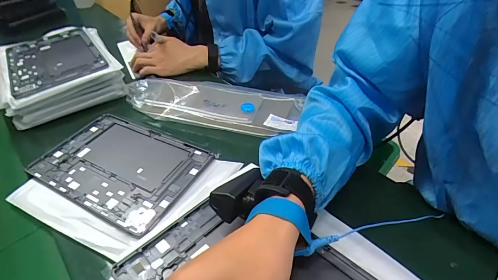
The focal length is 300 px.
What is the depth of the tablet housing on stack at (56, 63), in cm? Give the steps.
Endpoints: (10, 89), (104, 58)
Actual span ≈ 20.6 cm
Span in the image = √((104 - 10)² + (89 - 58)²) = 99 px
Distance from the camera = focal length · actual span / span in the image = 300 · 20.6 / 99 = 62.4 cm
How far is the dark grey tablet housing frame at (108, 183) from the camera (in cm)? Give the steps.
Endpoints: (26, 171), (215, 154)
Actual span ≈ 30.6 cm
Span in the image = √((215 - 26)² + (171 - 154)²) = 190 px
Distance from the camera = focal length · actual span / span in the image = 300 · 30.6 / 190 = 48.3 cm
